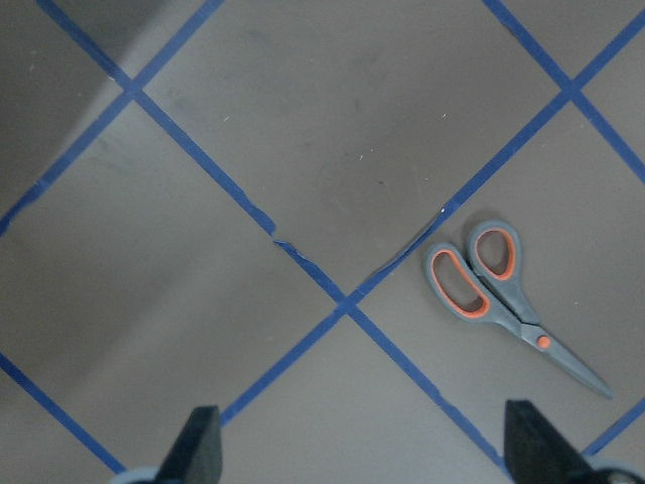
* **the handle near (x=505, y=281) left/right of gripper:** Right
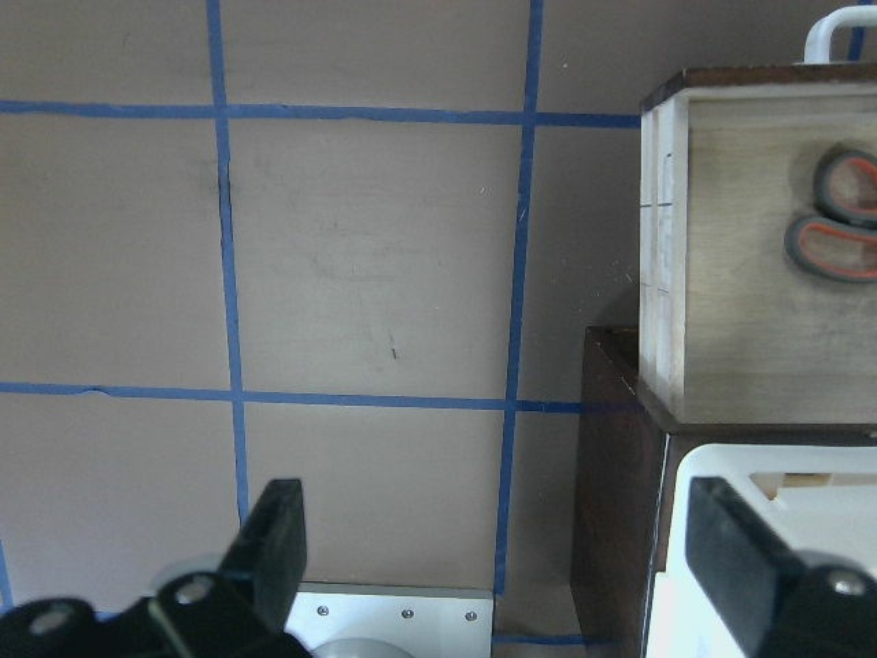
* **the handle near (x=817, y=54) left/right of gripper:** Right
